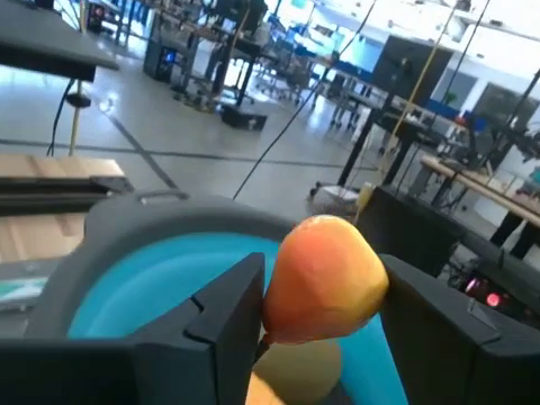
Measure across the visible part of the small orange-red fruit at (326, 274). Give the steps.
Physical size ≈ 3.2 cm
Opposite edges: (326, 215), (326, 339)
Size in the image = 339 - 215 = 124 px
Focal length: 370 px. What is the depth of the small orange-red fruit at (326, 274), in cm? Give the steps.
Depth = focal length × physical size / size in the image = 370 × 3.2 / 124 = 9.5 cm
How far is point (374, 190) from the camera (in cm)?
238.8
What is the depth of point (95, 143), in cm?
261.0
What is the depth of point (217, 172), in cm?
302.5
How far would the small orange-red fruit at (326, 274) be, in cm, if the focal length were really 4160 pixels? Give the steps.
Depth = focal length × physical size / size in the image = 4160 × 3.2 / 124 = 107.4 cm
